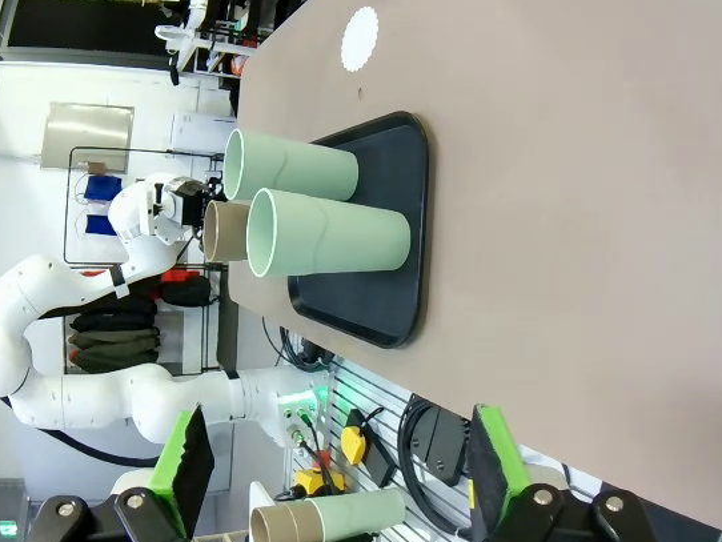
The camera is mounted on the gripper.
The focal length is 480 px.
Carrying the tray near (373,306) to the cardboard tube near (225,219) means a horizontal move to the left in the frame.
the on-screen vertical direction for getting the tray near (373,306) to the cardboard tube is up
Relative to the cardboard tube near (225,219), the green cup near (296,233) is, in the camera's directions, 10.5 centimetres right, 4.1 centimetres down and 18.0 centimetres back.
